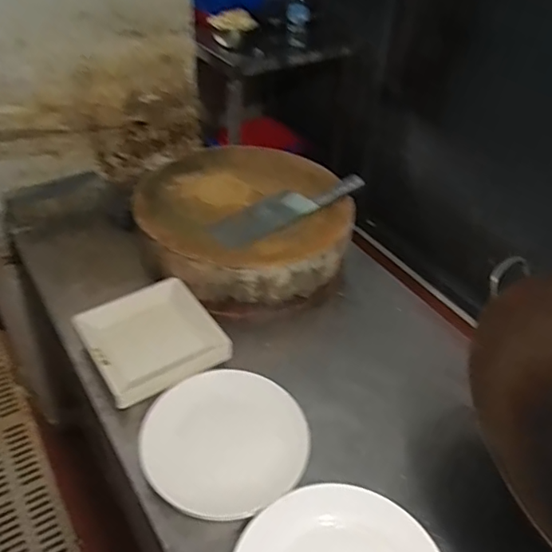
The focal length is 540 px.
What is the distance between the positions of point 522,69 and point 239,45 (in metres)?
1.071

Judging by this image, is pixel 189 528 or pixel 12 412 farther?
pixel 12 412

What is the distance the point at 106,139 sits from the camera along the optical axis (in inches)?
48.49

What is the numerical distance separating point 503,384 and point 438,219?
1.851 metres

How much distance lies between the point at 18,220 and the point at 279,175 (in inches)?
22.47

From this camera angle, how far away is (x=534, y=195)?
7.365ft

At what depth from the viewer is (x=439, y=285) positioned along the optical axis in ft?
8.564

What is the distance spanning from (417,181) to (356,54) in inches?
23.82

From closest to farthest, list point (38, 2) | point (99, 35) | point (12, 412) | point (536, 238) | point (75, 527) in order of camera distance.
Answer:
point (38, 2) < point (99, 35) < point (75, 527) < point (12, 412) < point (536, 238)

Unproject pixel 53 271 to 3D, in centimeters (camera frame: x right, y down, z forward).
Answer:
(-50.5, -1.0, 123.7)

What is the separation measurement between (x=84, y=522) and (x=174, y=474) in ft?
3.216

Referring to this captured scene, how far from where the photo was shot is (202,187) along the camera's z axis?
3.733 feet

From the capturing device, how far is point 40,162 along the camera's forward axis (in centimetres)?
118.1

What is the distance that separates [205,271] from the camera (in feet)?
3.016

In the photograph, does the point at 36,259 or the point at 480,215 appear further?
the point at 480,215

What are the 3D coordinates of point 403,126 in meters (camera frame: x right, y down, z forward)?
(0.540, -0.635, 2.314)

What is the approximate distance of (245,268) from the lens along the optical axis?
2.957 feet

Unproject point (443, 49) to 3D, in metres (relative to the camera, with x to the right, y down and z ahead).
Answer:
(0.637, -0.858, 2.067)

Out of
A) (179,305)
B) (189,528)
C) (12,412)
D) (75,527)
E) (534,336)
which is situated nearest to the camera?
(189,528)

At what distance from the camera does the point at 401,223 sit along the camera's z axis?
8.429ft

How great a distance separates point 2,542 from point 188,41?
1414 mm

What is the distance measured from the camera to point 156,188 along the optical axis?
1.112 metres

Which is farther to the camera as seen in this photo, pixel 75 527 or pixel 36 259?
pixel 75 527
